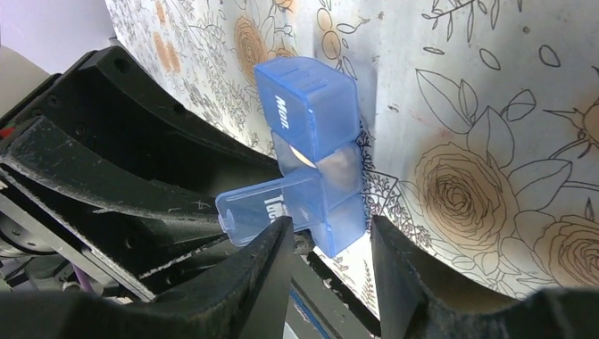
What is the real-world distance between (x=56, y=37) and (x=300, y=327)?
61.0cm

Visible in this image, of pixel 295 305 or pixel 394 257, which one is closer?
pixel 394 257

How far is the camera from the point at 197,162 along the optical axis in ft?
0.659

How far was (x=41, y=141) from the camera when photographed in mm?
144

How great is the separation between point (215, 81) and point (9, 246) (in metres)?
0.161

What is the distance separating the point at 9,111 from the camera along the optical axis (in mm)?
167

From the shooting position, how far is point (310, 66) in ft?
0.493

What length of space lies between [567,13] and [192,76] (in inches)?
12.03

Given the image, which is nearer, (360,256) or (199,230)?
(199,230)

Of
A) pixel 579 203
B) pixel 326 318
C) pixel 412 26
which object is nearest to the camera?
pixel 579 203

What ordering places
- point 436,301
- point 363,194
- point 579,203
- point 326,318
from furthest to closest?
point 326,318
point 363,194
point 579,203
point 436,301

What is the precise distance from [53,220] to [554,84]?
0.185m

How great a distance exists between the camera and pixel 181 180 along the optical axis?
0.693 ft

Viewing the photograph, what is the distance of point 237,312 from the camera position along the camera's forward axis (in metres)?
0.070

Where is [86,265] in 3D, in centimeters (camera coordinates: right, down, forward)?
(-9.6, 4.4, 18.3)

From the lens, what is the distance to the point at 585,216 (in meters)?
0.090

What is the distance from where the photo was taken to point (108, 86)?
181mm

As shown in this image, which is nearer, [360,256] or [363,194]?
[363,194]

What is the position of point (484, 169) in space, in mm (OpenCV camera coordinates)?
(56, 0, 111)

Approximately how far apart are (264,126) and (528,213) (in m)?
0.169

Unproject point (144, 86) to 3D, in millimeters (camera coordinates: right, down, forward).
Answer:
(-74, -40, 191)

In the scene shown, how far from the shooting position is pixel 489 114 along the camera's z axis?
0.339 ft

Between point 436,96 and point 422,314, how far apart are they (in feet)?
0.245
